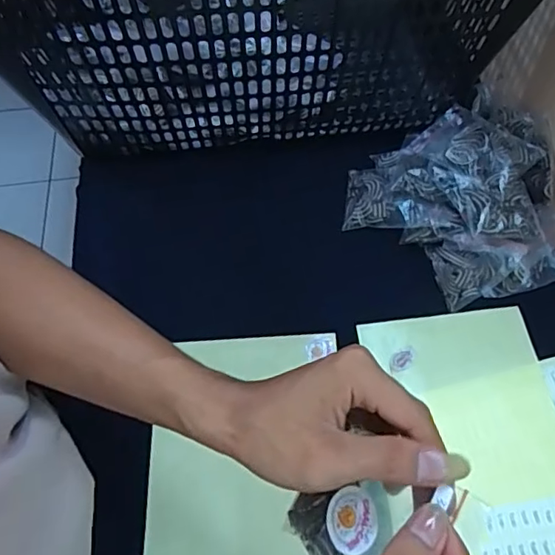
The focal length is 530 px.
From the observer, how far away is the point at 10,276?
358mm

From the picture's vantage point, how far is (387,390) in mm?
288

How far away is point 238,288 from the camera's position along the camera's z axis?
0.681 m

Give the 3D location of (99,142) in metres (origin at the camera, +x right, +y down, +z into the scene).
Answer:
(-0.188, -0.145, 0.553)

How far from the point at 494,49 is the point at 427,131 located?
11.5cm

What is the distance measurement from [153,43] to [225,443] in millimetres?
297

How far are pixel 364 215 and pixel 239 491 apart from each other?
11.13 inches

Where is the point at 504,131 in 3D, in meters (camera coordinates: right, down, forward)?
(0.240, -0.153, 0.521)

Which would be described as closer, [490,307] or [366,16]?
[366,16]

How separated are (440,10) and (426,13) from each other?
12 mm

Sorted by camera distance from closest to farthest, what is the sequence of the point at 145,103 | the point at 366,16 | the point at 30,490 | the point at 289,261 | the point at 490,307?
the point at 30,490
the point at 366,16
the point at 145,103
the point at 490,307
the point at 289,261

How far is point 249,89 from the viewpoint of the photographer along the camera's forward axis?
47.0 cm

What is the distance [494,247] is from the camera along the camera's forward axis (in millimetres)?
505

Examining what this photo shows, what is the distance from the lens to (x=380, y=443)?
0.896 feet

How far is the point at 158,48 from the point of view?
0.406m

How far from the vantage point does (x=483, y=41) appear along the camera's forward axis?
45.4 centimetres

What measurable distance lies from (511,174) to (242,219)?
30.9 centimetres

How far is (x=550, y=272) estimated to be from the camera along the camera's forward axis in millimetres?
540

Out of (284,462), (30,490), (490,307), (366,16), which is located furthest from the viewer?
(490,307)

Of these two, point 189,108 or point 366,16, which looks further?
point 189,108

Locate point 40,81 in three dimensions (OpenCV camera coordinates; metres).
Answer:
(-0.204, -0.170, 0.442)

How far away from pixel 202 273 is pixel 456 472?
0.453 metres

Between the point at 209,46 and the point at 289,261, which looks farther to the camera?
the point at 289,261
